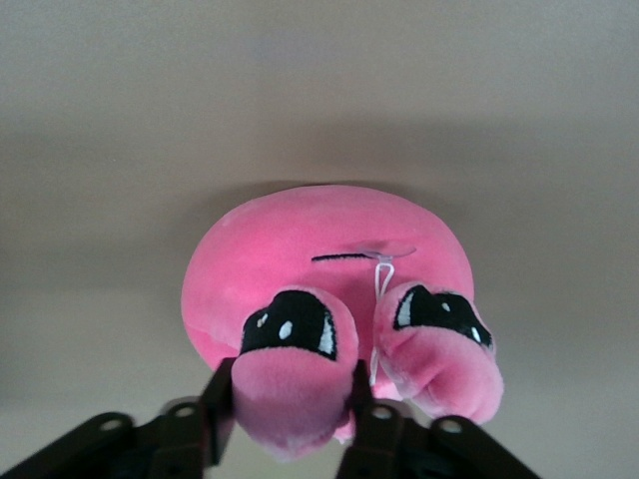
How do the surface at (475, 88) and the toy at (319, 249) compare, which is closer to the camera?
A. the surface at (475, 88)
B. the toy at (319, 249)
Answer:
B. the toy at (319, 249)
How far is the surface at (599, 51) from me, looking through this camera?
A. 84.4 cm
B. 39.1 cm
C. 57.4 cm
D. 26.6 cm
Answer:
D. 26.6 cm
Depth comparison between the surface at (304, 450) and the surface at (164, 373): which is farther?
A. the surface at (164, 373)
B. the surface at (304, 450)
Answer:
A. the surface at (164, 373)
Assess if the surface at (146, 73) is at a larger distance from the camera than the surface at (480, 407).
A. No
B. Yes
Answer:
B. Yes
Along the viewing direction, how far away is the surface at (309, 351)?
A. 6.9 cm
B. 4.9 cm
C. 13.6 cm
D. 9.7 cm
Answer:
C. 13.6 cm
